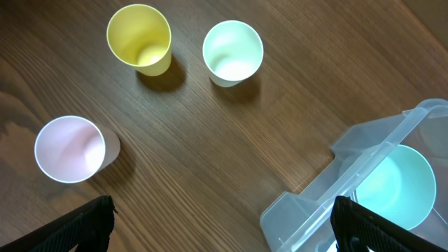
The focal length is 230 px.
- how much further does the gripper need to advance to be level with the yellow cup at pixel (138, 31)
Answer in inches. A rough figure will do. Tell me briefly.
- Estimated 11 in.
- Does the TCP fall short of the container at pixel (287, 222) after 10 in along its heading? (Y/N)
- N
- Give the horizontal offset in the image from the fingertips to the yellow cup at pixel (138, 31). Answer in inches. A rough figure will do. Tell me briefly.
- 5 in to the left or so.
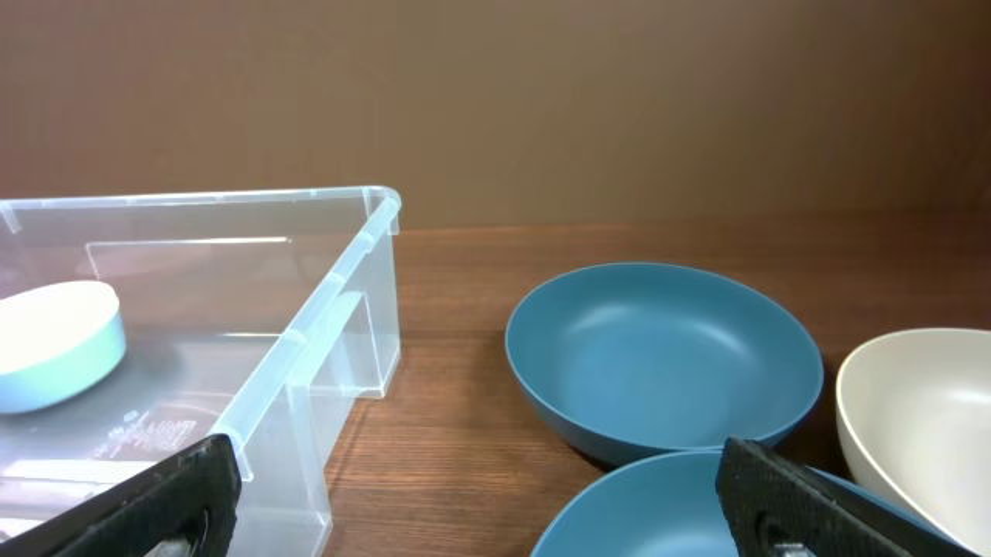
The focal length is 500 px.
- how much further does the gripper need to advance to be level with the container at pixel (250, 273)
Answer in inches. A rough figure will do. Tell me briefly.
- Estimated 12 in.
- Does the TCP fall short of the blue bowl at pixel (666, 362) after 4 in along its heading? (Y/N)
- Y
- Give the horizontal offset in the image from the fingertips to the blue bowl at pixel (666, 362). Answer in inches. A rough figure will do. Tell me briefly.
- 5 in to the right or so.
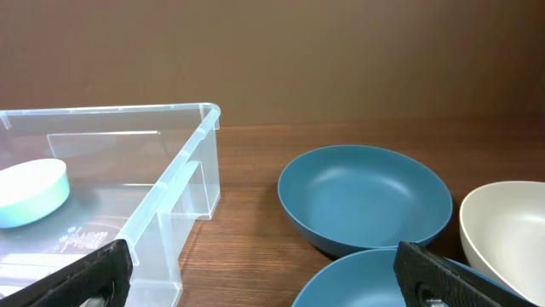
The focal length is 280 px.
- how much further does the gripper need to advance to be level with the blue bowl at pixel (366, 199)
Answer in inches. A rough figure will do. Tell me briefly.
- Estimated 10 in.
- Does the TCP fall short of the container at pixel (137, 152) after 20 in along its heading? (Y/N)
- N
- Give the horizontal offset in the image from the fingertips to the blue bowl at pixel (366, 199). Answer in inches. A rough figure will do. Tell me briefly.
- 5 in to the right or so.
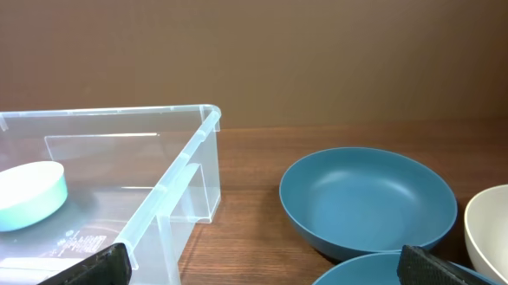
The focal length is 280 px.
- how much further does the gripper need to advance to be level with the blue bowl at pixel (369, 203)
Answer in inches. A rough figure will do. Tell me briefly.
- Estimated 10 in.
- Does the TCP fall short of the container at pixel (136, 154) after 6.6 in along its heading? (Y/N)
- Y
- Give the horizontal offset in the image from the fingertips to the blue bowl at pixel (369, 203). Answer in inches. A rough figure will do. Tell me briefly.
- 5 in to the right or so.
